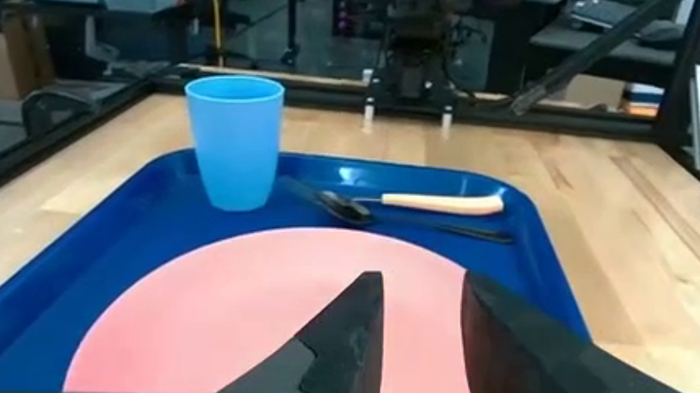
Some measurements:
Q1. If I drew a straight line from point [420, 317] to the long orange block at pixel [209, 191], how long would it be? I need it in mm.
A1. not in the image

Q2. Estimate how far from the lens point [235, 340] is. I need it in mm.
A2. 320 millimetres

